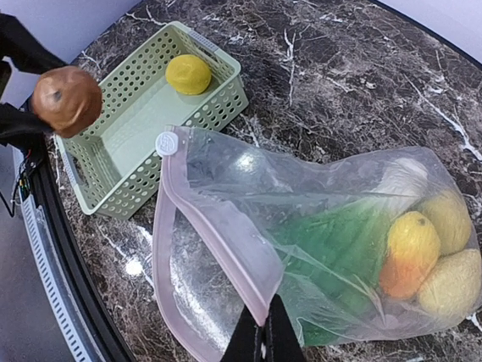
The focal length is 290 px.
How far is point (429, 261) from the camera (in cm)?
22.6
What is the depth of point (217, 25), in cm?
54.3
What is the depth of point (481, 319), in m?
0.250
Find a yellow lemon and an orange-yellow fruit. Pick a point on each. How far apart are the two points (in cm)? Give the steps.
Yellow lemon: at (187, 71), depth: about 43.5 cm
Orange-yellow fruit: at (412, 238), depth: about 23.2 cm
Gap across the image: about 33.0 cm
Depth gap = 43.5 - 23.2 = 20.3 cm
Distance = sqrt(gap across the image^2 + depth gap^2) = sqrt(33.0^2 + 20.3^2) = 38.7 cm
